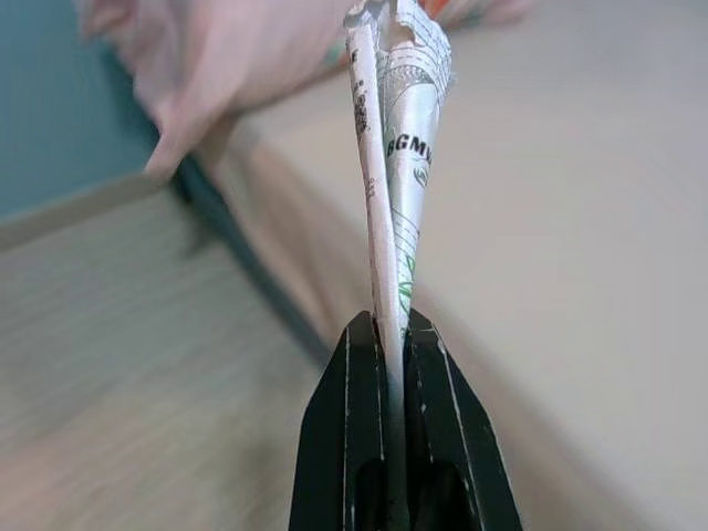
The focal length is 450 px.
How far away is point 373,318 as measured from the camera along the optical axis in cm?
8.8

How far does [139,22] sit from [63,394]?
0.658m

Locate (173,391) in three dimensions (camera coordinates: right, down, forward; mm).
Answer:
(-341, 233, 827)

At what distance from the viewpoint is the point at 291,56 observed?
0.552m

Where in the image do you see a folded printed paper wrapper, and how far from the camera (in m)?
(397,133), 0.111 m

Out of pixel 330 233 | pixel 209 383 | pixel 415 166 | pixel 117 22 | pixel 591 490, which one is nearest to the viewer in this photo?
pixel 415 166

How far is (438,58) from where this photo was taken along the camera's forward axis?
12.7cm

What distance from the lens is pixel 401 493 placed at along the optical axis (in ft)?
0.238

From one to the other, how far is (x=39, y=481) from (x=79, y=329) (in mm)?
270

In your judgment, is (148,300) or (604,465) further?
(148,300)

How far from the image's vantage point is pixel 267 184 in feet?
1.695

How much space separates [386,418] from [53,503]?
0.935 metres

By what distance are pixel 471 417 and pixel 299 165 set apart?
433 mm

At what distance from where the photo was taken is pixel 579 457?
29.8cm

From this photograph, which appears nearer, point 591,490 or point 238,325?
point 591,490

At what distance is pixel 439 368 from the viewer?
7.9 centimetres

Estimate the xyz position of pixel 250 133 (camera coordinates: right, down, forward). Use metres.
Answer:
(-0.125, -0.151, 0.521)

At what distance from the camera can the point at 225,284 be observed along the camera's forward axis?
0.951 metres
